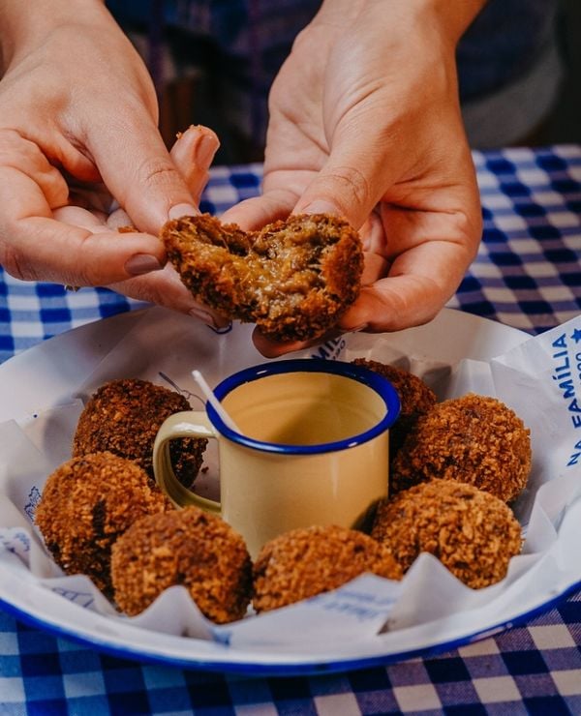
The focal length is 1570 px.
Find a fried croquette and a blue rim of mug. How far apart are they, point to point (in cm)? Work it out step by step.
Fried croquette: pixel (271, 270), depth ≈ 51.9 cm
Blue rim of mug: pixel (307, 368), depth ≈ 53.4 cm
Offset across the image ≈ 3.5 cm
Depth offset = 53.4 - 51.9 = 1.5 cm
Straight-line distance = √(offset across the image² + depth offset²) = √(3.5² + 1.5²) = 3.8 cm
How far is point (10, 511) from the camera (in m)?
0.524
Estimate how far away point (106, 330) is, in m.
0.608
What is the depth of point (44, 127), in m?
0.596
